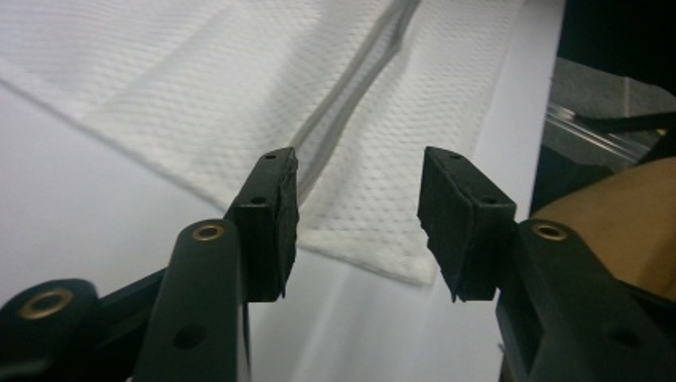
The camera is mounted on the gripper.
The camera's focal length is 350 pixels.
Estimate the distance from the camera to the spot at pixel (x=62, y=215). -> Somewhere near 16cm.
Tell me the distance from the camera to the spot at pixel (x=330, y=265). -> That's 17cm.
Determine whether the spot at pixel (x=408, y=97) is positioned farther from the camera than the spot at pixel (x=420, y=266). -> yes
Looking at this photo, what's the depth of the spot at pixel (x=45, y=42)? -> Its depth is about 20cm.
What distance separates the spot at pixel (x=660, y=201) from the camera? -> Its depth is about 24cm.
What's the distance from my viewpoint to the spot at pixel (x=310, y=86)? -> Looks like 21cm.
